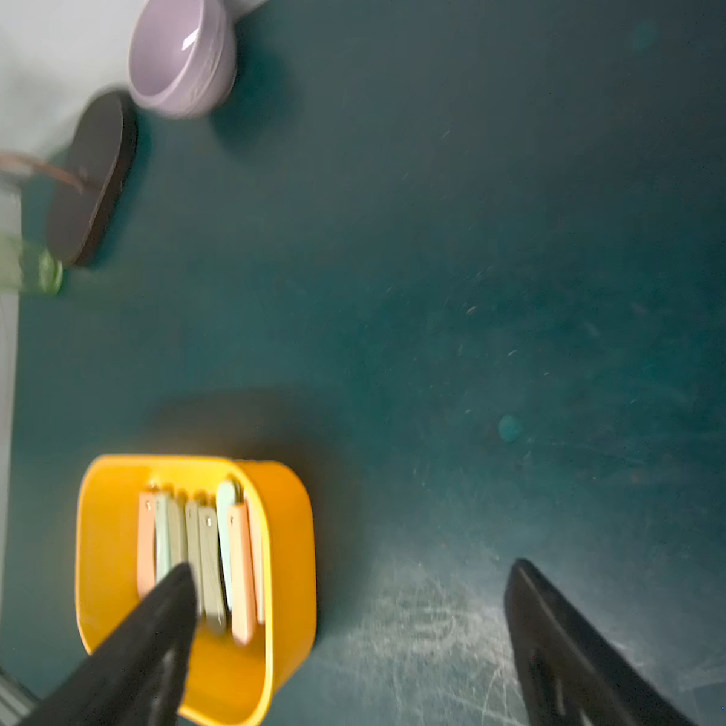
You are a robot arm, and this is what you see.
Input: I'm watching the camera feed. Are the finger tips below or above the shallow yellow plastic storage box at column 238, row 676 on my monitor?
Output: Above.
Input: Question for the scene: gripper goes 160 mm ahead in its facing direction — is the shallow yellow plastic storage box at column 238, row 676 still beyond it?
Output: No.
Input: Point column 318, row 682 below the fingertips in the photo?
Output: Yes.
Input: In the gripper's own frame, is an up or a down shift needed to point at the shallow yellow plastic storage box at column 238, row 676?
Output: down
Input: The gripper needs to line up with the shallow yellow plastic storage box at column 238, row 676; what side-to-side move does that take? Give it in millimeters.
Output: left by 74
